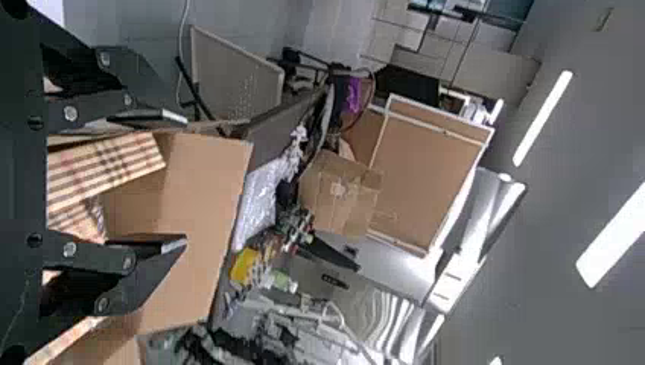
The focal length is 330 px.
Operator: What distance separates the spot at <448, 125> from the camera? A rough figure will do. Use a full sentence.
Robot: The depth of the spot at <448, 125> is 2.7 meters.
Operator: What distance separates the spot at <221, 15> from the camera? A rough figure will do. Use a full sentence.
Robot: The depth of the spot at <221, 15> is 1.8 meters.
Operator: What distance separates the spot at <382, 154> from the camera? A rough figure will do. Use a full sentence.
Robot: The depth of the spot at <382, 154> is 2.9 meters.
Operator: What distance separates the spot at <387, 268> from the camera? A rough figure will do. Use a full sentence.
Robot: The depth of the spot at <387, 268> is 4.8 meters.
